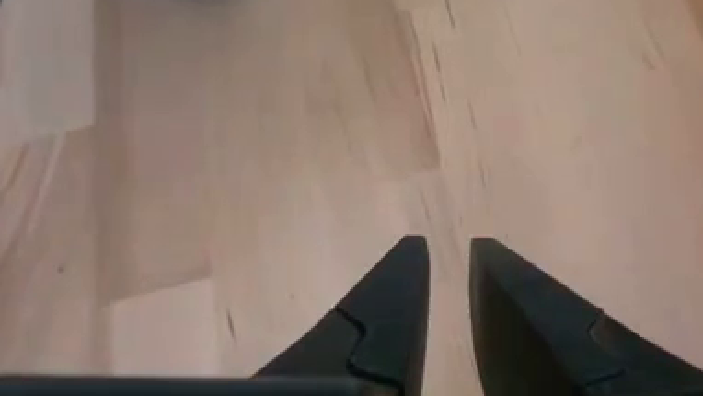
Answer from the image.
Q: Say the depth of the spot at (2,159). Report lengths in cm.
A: 26.5 centimeters.
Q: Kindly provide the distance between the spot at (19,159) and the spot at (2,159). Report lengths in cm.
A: 0.8 centimeters.
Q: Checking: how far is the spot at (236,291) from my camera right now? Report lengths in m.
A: 0.222 meters.
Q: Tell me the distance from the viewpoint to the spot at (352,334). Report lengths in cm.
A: 6.9 centimeters.
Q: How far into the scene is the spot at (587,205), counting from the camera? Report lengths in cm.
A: 20.3 centimeters.
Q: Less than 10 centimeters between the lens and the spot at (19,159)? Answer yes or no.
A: No.
